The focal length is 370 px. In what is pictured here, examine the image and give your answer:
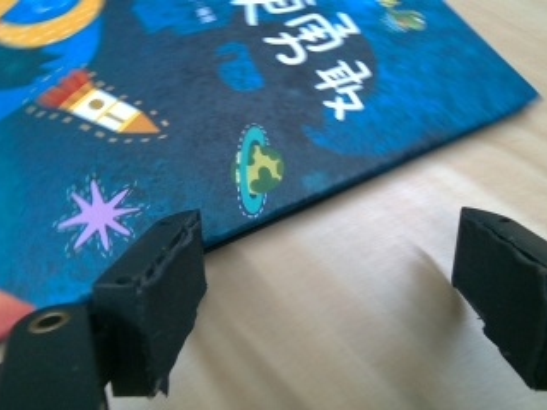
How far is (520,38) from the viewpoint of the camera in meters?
0.147

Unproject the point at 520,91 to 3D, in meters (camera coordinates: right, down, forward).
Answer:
(0.093, -0.043, 0.132)

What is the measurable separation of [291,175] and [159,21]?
8.2cm

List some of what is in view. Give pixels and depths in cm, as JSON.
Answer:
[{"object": "book", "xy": [194, 103], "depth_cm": 11.8}]

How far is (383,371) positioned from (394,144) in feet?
0.232

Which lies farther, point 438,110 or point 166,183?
point 438,110

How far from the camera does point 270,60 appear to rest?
130 mm

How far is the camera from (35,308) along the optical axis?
0.089 metres

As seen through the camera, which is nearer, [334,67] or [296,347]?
[296,347]

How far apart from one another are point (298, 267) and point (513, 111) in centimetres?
9.9

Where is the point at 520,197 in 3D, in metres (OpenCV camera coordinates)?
(0.080, -0.002, 0.115)

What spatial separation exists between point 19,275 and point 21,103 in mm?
57

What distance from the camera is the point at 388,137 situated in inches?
4.86

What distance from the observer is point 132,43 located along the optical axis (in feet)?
0.446

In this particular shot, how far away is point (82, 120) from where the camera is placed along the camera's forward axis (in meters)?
0.114

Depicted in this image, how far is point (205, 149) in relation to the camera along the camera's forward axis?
10.7 cm

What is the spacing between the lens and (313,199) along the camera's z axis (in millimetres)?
115
